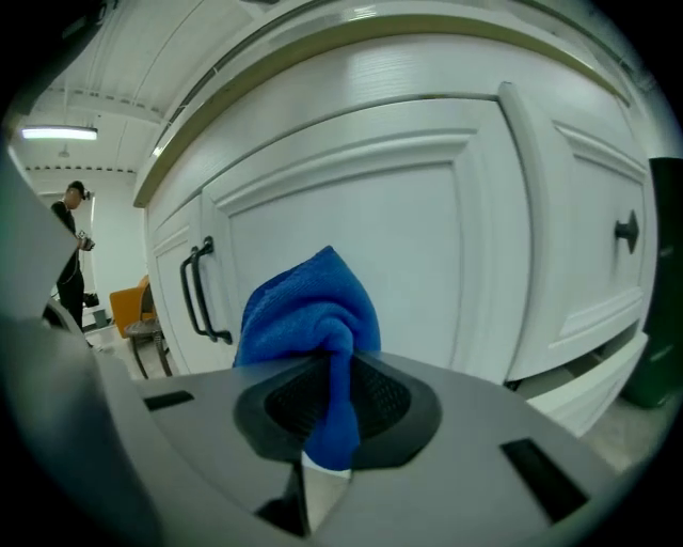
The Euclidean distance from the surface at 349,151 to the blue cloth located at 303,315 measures 11.1 centimetres.
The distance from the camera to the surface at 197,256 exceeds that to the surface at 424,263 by 4.0 centimetres.
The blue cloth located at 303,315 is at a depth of 9.7 centimetres.
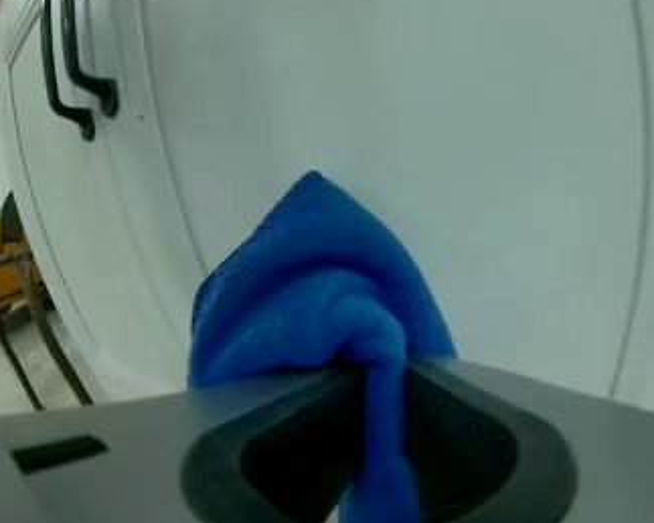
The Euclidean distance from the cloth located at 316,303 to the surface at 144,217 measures 13.7 centimetres.
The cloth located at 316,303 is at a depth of 10.4 centimetres.
